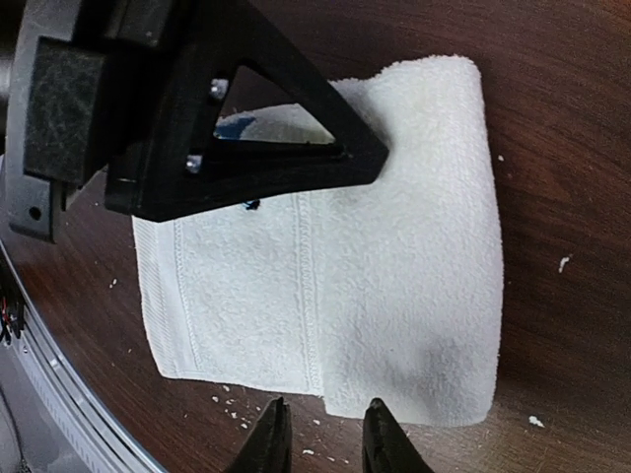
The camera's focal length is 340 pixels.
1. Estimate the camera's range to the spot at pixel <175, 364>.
About 16.7 centimetres from the camera.
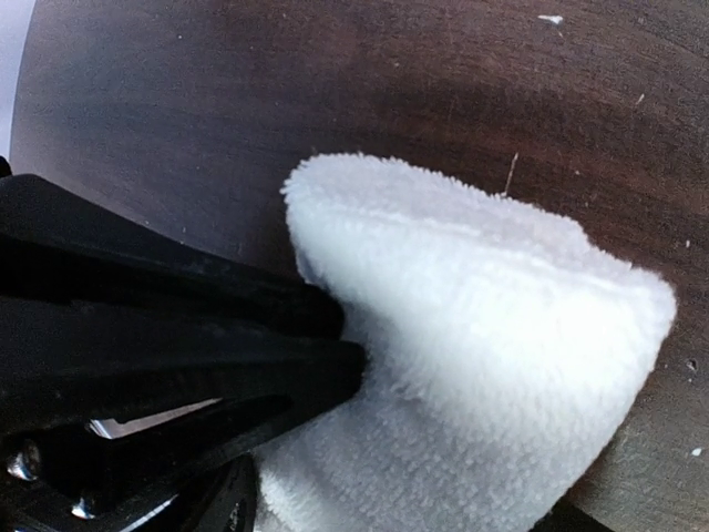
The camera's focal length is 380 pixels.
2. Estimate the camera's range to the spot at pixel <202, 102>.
About 12.0 centimetres from the camera.
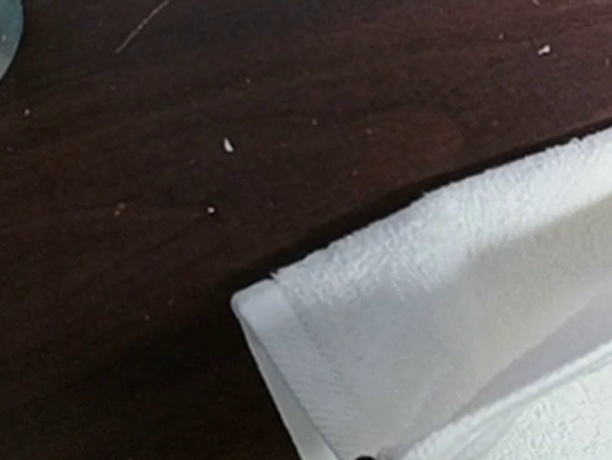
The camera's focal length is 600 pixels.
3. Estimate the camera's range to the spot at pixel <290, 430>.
About 16.2 centimetres from the camera.
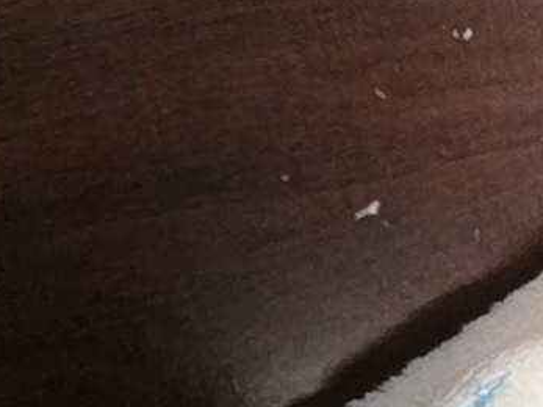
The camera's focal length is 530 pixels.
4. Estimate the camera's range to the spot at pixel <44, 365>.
About 8.0 centimetres from the camera.
